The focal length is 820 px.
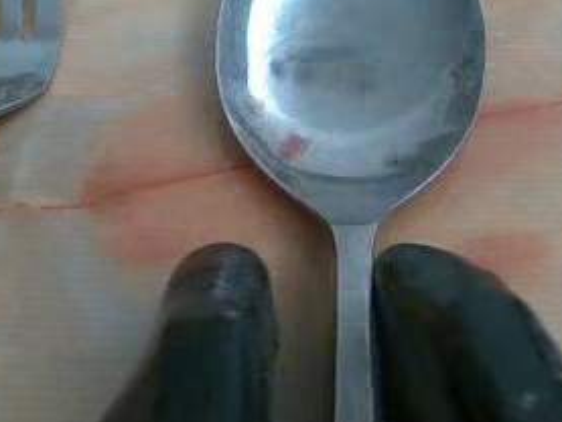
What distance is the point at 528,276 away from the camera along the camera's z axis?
108 millimetres

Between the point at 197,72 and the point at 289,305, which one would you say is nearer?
the point at 289,305

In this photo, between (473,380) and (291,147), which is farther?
(291,147)

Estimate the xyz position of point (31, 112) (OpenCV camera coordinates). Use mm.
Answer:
(-40, -16, 127)

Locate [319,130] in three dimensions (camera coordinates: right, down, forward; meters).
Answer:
(0.006, -0.012, 0.126)

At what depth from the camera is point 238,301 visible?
3.63 inches

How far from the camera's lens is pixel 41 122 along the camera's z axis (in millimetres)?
125

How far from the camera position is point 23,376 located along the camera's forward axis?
0.329ft

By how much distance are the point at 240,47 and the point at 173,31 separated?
0.049ft

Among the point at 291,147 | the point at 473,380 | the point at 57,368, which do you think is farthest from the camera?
the point at 291,147

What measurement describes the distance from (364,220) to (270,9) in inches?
1.66

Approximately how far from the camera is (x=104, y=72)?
0.131 m

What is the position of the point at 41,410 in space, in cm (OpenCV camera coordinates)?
(-2.9, 2.4, 9.7)

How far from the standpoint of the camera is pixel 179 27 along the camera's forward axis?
13.6cm

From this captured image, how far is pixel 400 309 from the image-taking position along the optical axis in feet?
0.315

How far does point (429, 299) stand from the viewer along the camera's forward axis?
0.095m

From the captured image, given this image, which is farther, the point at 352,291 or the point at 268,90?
the point at 268,90

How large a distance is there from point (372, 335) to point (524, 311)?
0.065ft

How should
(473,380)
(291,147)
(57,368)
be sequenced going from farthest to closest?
(291,147) → (57,368) → (473,380)

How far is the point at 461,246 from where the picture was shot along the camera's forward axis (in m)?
0.110

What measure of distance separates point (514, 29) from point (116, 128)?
0.216 feet

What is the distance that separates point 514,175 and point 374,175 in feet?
0.064
